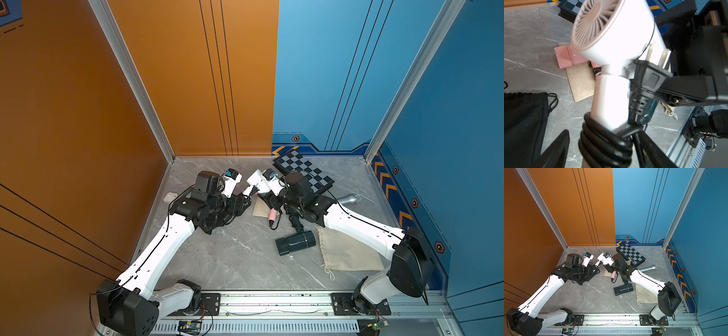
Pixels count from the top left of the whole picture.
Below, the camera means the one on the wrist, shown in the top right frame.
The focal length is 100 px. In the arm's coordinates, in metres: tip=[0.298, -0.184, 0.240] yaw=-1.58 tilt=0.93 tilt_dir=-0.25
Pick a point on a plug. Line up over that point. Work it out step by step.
Plug: pixel (648, 77)
Going straight down, the gripper lands at: (603, 134)
Error right in the picture ≈ 0.020 m
Error up in the picture ≈ 0.038 m
Picture right, in the arm's axes = (cos(yaw), sin(yaw)) = (cos(-1.58), sin(-1.58)) = (-0.009, -1.000)
Picture up, in the arm's axes = (-sin(yaw), cos(yaw)) = (1.000, -0.009)
Move = error right × picture right + error up × picture up = 0.020 × (-0.009, -1.000) + 0.038 × (1.000, -0.009) = (0.038, -0.020) m
Goal = tip + move = (0.298, -0.184) + (0.038, -0.020) = (0.336, -0.204) m
Distance to move = √(0.038² + (-0.020)²) = 0.043 m
Lined up before moving (within 0.02 m)? 0.043 ≥ 0.02, so no
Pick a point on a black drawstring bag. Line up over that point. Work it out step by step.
Black drawstring bag: pixel (504, 121)
Going straight down, the gripper lands at: (603, 134)
Error right in the picture ≈ -0.166 m
Error up in the picture ≈ 0.014 m
Picture right, in the arm's axes = (cos(yaw), sin(yaw)) = (cos(-1.58), sin(-1.58)) = (-0.009, -1.000)
Picture up, in the arm's axes = (-sin(yaw), cos(yaw)) = (1.000, -0.009)
Move = error right × picture right + error up × picture up = -0.166 × (-0.009, -1.000) + 0.014 × (1.000, -0.009) = (0.015, 0.166) m
Goal = tip + move = (0.298, -0.184) + (0.015, 0.166) = (0.313, -0.018) m
Distance to move = √(0.015² + 0.166²) = 0.167 m
Lined up before moving (within 0.02 m)? 0.167 ≥ 0.02, so no
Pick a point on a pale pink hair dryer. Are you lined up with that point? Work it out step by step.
Pale pink hair dryer: pixel (565, 56)
Going straight down, the gripper lands at: (603, 134)
Error right in the picture ≈ -0.070 m
Error up in the picture ≈ 0.196 m
Picture right, in the arm's axes = (cos(yaw), sin(yaw)) = (cos(-1.58), sin(-1.58)) = (-0.009, -1.000)
Picture up, in the arm's axes = (-sin(yaw), cos(yaw)) = (1.000, -0.009)
Move = error right × picture right + error up × picture up = -0.070 × (-0.009, -1.000) + 0.196 × (1.000, -0.009) = (0.197, 0.068) m
Goal = tip + move = (0.298, -0.184) + (0.197, 0.068) = (0.495, -0.116) m
Distance to move = √(0.197² + 0.068²) = 0.208 m
Lined up (within 0.02 m)? 0.208 ≥ 0.02, so no
